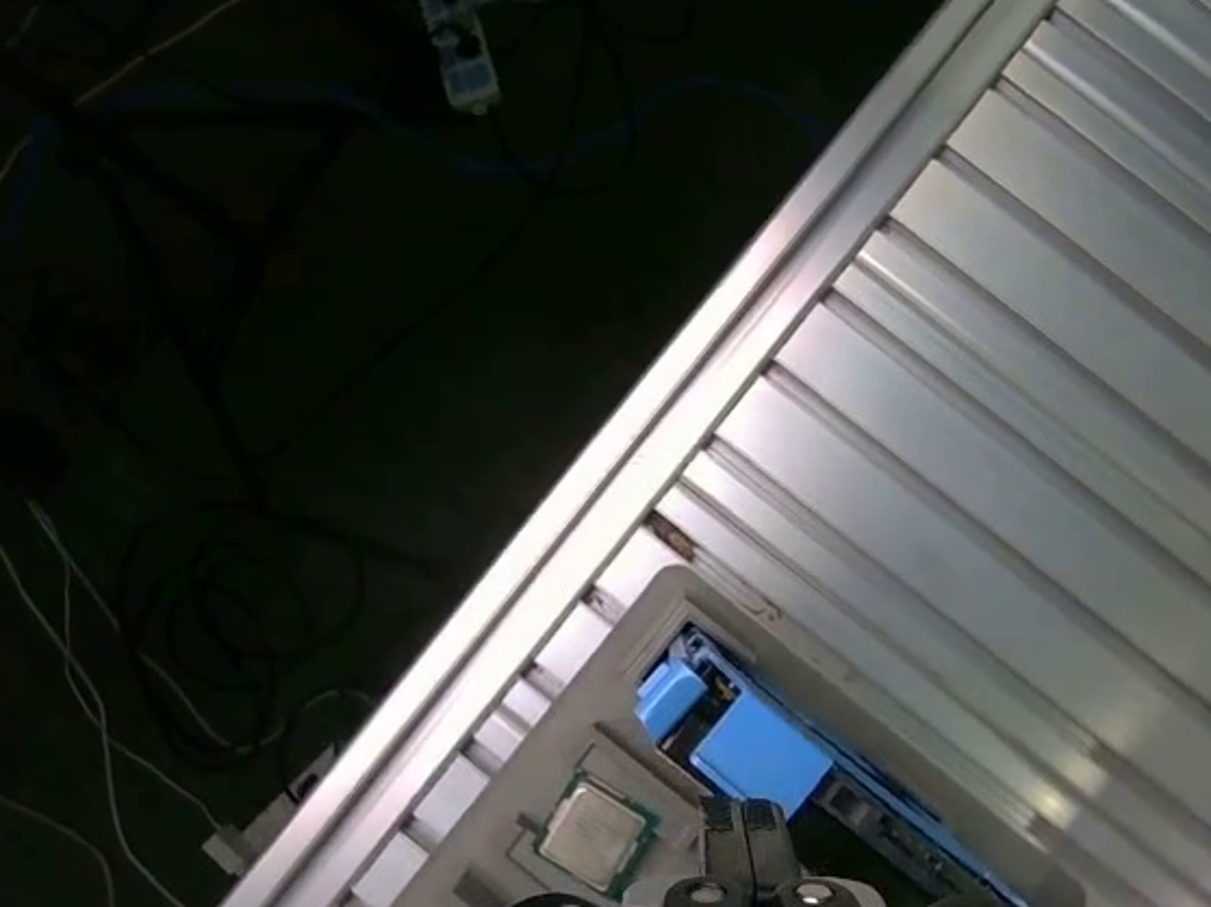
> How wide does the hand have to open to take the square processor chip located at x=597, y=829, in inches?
1.5 inches.
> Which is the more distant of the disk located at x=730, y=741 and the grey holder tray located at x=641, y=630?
The grey holder tray.
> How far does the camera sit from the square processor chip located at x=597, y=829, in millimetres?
328 millimetres.
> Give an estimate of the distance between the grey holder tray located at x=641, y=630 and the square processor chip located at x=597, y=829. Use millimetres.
78 millimetres.
